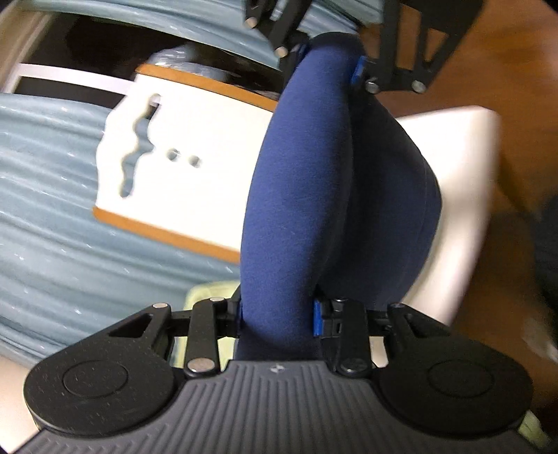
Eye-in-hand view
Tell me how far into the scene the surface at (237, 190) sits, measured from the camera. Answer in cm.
About 52.4 cm

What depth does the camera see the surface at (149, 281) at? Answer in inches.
About 39.4 in

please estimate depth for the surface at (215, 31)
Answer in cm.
About 101.7 cm

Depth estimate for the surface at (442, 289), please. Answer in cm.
About 23.6 cm

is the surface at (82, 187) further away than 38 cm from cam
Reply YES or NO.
YES

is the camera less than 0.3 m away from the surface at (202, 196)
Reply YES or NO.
NO

